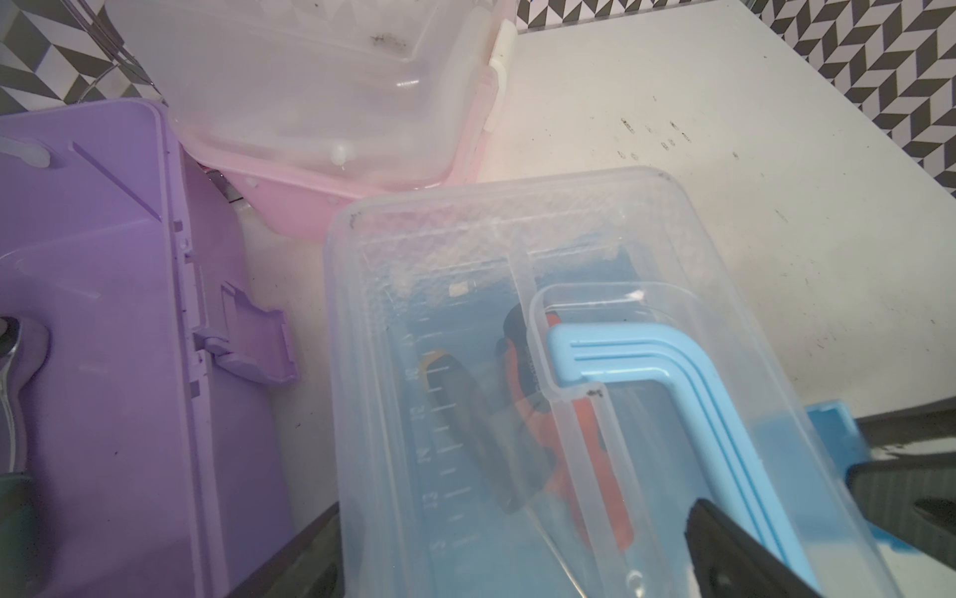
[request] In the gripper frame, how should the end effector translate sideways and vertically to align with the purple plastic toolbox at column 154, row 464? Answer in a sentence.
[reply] The gripper should go 193 millimeters to the left and 66 millimeters down.
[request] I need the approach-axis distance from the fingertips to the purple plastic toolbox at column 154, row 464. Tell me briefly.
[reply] Close to 69 millimeters.
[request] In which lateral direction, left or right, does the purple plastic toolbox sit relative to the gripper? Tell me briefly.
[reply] left
